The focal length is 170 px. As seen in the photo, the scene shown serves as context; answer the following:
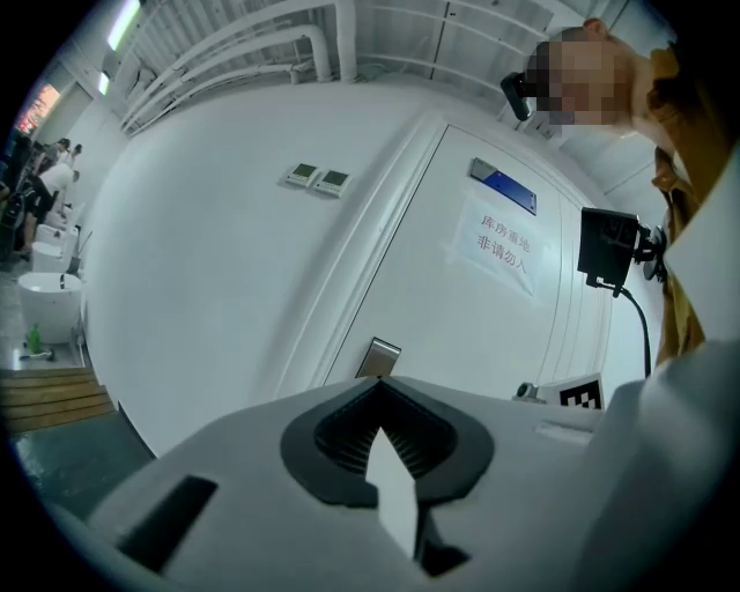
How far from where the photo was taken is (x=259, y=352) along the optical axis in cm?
38.8

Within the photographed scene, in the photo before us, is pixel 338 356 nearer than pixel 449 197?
Yes

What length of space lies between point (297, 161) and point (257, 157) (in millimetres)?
197

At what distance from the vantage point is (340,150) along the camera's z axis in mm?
487

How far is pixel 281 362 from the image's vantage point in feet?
1.24

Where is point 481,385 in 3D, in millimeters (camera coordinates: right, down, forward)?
(286, 241, 384)

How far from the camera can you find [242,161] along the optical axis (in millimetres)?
491

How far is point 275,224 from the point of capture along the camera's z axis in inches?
17.43

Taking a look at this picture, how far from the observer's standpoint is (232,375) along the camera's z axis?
0.38 metres

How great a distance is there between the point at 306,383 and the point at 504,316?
541 millimetres

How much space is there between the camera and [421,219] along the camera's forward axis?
45.2 cm

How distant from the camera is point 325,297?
39.6 cm

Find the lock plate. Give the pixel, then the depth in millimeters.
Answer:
[377, 356], 394 millimeters

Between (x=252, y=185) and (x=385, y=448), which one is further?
(x=252, y=185)

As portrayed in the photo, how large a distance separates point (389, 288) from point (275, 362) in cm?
33.7

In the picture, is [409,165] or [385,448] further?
[409,165]

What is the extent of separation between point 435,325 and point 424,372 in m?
0.12

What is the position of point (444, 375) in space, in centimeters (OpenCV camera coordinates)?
(17.7, 20.1, 38.9)
